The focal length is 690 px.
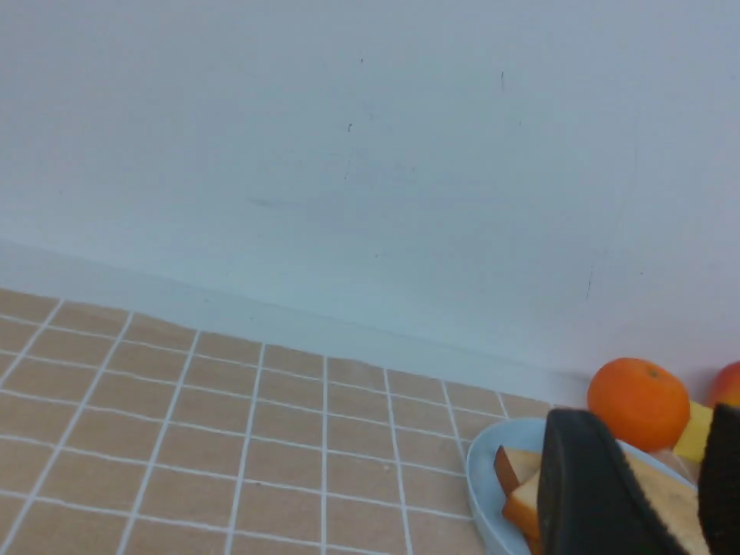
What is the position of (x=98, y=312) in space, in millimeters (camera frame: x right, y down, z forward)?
(-194, 25, 504)

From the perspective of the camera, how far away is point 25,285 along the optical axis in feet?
1.67

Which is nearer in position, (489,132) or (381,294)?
(489,132)

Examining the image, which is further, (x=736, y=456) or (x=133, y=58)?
(x=133, y=58)

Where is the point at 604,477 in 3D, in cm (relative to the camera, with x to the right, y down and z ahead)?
(3.1, 2.7, 9.3)

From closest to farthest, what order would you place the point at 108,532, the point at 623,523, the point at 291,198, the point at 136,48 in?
the point at 623,523, the point at 108,532, the point at 136,48, the point at 291,198

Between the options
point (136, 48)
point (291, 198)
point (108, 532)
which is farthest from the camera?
point (291, 198)

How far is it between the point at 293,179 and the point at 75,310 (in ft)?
0.60

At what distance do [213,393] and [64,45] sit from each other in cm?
26.8

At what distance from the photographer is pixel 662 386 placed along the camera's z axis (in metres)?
0.53

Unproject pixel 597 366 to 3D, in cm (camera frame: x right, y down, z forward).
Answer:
(20.5, 8.1, 62.6)

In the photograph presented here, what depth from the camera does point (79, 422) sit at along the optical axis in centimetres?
39.5

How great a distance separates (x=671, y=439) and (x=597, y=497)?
0.50 meters

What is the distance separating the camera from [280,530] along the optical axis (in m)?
0.36

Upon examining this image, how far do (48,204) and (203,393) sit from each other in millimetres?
214

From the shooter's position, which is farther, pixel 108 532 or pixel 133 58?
pixel 133 58

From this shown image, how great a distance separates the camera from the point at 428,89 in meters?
0.52

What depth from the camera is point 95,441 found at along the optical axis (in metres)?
0.38

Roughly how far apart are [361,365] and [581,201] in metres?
0.22

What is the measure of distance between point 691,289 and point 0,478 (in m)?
0.53

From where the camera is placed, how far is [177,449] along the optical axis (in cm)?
39.8

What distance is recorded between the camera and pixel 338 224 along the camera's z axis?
560mm

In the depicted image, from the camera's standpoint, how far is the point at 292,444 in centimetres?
42.9
